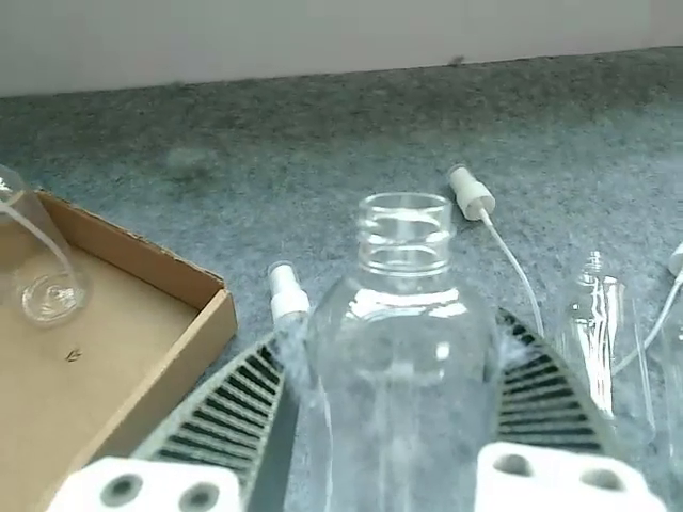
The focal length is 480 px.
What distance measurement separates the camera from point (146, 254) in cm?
26.9

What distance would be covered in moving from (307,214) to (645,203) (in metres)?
0.250

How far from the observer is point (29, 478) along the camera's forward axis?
0.734 ft

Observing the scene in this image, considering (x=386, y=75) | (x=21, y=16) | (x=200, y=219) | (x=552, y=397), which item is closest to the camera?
(x=552, y=397)

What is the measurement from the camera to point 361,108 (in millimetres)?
419

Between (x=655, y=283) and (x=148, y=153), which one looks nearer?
(x=655, y=283)

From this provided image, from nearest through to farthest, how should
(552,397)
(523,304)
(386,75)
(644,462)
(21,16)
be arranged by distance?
(552,397) → (644,462) → (523,304) → (21,16) → (386,75)

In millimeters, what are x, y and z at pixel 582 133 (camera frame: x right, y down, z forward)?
(204, -103, 409)

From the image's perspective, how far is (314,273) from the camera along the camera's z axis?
0.306 metres

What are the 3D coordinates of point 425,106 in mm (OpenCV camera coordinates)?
(74, -131, 424)

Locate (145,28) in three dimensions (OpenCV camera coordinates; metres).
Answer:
(-0.159, -0.185, 0.395)

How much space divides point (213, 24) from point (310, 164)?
0.493 feet

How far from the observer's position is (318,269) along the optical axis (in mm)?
309

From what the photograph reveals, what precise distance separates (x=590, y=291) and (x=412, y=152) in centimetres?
16.7

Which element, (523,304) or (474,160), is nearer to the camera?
(523,304)

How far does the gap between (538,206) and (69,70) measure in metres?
0.397

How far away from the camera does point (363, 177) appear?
36.5 cm

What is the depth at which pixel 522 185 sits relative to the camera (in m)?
0.366

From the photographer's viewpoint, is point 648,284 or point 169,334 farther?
point 648,284

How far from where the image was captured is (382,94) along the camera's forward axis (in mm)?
433

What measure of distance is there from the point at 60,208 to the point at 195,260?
8.2cm

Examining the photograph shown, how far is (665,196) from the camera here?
1.196ft
